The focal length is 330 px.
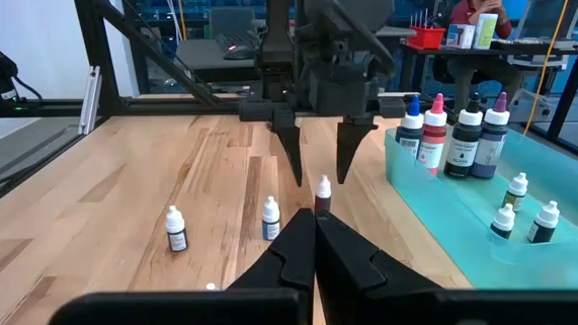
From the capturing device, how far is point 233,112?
74.7 centimetres

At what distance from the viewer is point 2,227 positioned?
36.2 cm

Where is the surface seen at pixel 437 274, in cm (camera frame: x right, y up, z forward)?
(14.0, -10.6, 30.9)

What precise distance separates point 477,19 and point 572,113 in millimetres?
1843

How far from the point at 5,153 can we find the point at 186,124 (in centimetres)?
31.0

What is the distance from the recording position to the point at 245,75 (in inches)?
38.86

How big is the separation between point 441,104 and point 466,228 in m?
0.192

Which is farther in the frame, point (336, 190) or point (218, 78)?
point (218, 78)

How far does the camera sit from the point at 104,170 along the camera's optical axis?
0.490m

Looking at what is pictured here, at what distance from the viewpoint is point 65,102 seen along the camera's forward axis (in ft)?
2.467

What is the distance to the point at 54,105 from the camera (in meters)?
0.737

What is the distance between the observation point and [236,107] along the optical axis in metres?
0.745

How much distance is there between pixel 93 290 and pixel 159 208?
0.131m

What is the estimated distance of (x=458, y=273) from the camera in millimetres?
310

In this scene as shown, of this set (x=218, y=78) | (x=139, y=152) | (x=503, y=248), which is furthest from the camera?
(x=218, y=78)

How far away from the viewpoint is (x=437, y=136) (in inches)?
17.07

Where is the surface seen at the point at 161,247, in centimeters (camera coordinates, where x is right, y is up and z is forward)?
(-13.3, -8.8, 33.9)

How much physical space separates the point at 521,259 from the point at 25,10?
2.763m

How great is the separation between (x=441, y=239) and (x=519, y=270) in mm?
82

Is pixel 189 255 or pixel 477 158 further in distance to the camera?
pixel 477 158

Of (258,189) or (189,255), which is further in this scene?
(258,189)

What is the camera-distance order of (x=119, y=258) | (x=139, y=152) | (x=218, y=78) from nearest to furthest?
(x=119, y=258) < (x=139, y=152) < (x=218, y=78)

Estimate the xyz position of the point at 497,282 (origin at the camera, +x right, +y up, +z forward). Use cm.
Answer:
(17.6, -10.2, 27.7)
